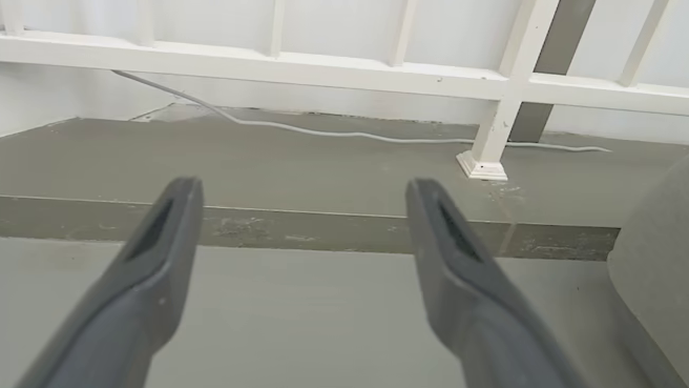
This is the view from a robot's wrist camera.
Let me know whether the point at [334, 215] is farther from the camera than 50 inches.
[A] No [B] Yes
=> A
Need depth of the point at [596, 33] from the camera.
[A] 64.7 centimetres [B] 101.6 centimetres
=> B
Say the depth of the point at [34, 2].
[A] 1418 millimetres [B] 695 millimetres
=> B
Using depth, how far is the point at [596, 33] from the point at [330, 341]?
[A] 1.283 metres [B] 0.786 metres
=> B
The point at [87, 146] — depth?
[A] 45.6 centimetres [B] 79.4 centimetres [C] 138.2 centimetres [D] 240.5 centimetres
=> B
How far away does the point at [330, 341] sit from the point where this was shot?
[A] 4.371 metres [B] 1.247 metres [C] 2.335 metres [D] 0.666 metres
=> D
